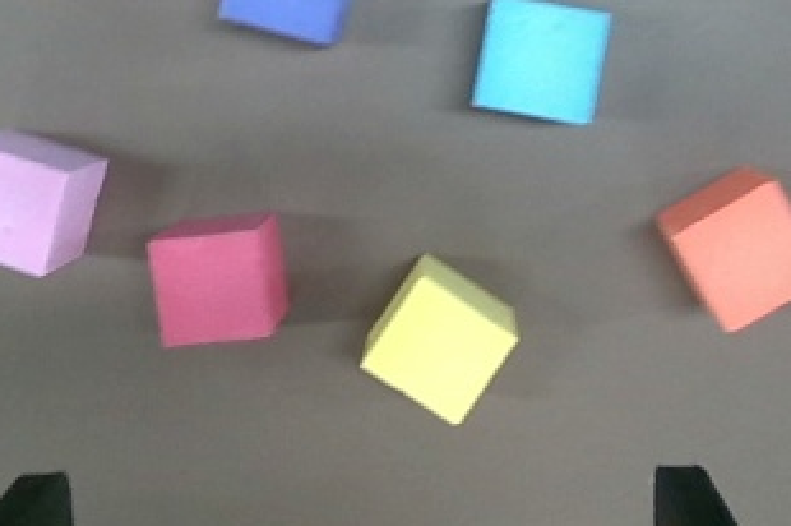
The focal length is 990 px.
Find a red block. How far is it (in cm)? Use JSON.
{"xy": [738, 238], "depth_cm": 53.0}
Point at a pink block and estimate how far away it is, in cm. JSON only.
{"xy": [24, 192], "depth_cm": 53.0}
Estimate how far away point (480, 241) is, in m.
0.586
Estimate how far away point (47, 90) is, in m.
0.584
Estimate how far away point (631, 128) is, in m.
0.578
